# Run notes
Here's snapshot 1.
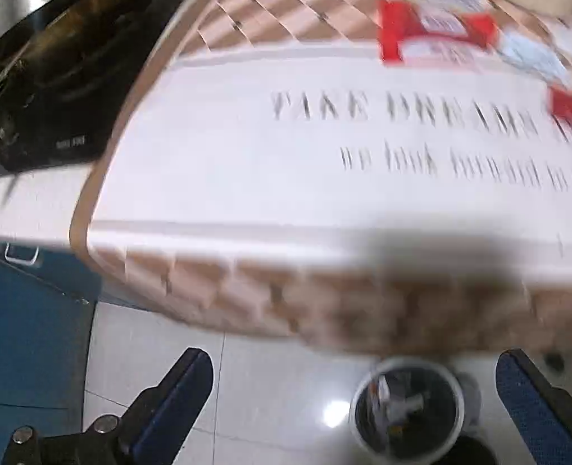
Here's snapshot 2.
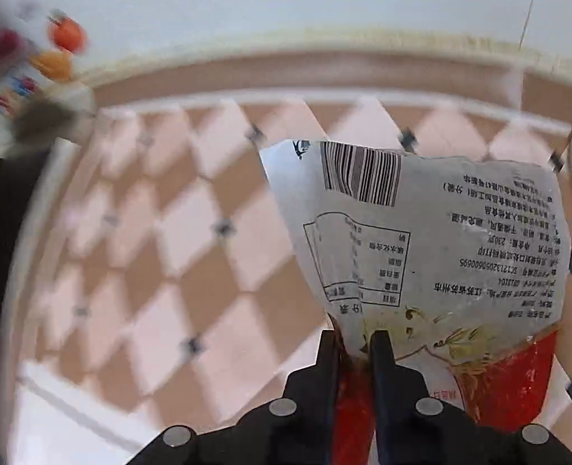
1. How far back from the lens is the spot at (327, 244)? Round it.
12 centimetres
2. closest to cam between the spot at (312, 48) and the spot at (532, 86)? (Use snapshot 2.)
the spot at (532, 86)
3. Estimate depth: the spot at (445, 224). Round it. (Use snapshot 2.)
12 centimetres
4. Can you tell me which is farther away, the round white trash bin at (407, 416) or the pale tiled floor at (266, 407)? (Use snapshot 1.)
the pale tiled floor
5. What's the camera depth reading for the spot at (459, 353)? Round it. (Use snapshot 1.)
46 centimetres
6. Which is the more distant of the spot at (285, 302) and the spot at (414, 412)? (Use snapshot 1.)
the spot at (414, 412)
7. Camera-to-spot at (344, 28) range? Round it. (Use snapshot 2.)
29 centimetres
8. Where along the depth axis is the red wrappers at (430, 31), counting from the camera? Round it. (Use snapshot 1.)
35 centimetres
